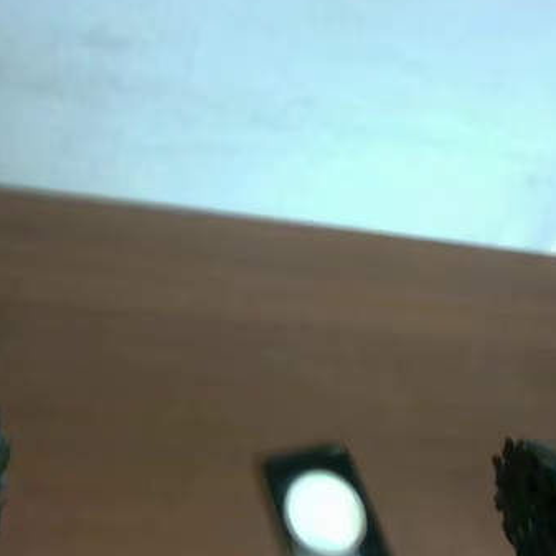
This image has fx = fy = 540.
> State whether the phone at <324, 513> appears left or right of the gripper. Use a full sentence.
The lateral correction needed for the phone at <324, 513> is to the right.
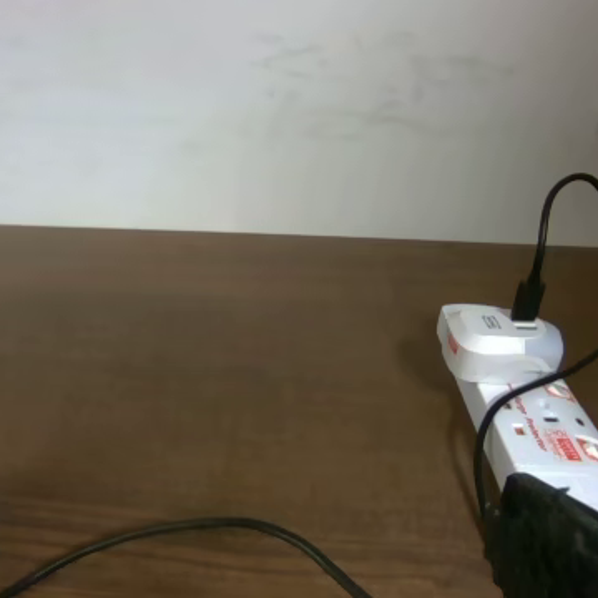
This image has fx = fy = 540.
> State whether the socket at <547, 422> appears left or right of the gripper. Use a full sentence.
The lateral correction needed for the socket at <547, 422> is to the right.
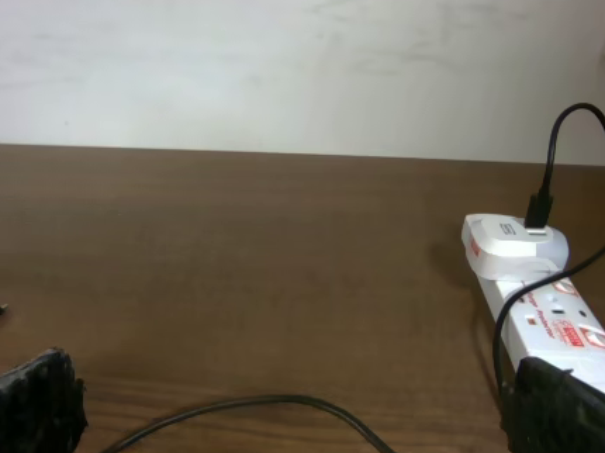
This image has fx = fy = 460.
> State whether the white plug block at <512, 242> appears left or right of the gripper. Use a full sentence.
The lateral correction needed for the white plug block at <512, 242> is to the right.
